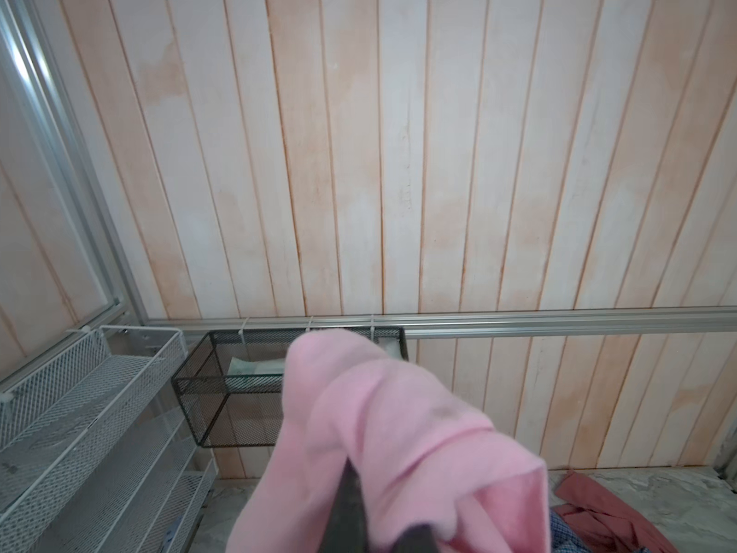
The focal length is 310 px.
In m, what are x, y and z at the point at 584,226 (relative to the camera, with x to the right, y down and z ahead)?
(0.343, -0.074, 0.483)

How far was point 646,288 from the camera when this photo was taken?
51.9 cm

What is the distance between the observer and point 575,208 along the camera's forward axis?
18.63 inches

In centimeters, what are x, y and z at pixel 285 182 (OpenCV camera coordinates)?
(-12.4, -13.1, 47.3)

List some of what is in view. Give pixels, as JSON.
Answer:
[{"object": "cloth", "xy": [397, 431]}]

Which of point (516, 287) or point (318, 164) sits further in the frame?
point (516, 287)

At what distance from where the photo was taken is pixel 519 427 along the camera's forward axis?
0.651 meters

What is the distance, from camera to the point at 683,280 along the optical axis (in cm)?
51.0

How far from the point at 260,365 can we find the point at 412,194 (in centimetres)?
33.9

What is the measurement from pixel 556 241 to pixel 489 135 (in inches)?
7.79

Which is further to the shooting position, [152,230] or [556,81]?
[152,230]

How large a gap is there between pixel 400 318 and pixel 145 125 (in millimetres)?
469

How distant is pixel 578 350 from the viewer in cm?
57.9

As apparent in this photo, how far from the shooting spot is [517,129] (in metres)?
0.433

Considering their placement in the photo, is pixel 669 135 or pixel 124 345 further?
pixel 124 345

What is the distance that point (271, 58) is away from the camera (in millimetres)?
412

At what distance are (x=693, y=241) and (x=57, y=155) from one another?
954mm

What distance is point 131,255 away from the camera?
528 mm
